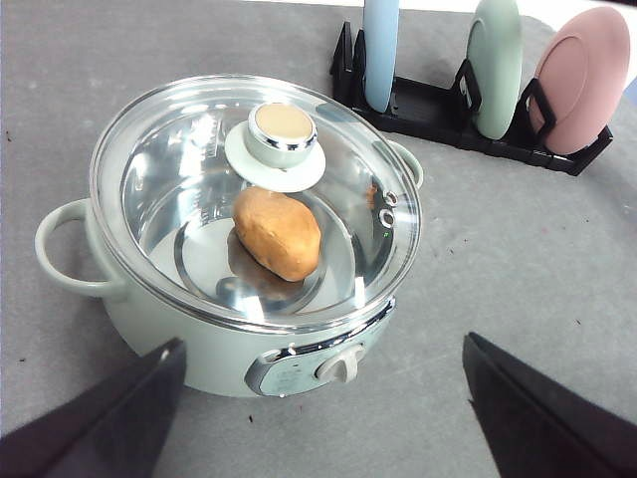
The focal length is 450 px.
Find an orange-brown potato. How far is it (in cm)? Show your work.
Position in the image: (279, 232)
Edge pixels: (234, 204), (319, 258)
Size in pixels = sqrt((319 - 234)**2 + (258 - 204)**2) = 101 px
True size ~ 8.6 cm
Depth = focal length * true size / size in pixels = 450 * 8.6 / 101 = 38.3 cm
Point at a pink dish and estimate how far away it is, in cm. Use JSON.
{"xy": [582, 80], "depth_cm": 58.4}
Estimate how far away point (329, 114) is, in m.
0.409
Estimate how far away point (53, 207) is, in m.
0.437
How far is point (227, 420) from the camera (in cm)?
36.3
